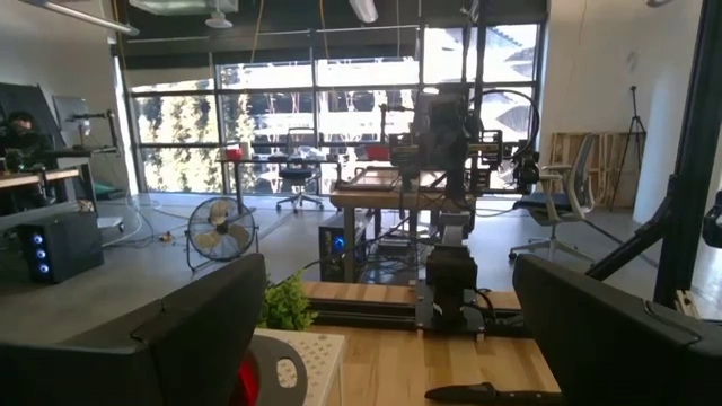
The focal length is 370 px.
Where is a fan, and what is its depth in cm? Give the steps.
Position in the image: (221, 227)
Edges: (194, 211), (248, 247)
Apparent size = √((248 − 194)² + (247 − 211)²) = 65 px
Real size ≈ 55.8 cm
Distance from the camera = focal length × real size ÷ apparent size = 370 × 55.8 ÷ 65 = 317.6 cm
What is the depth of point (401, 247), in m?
2.858
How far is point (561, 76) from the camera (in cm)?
400.7
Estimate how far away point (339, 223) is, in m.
2.600
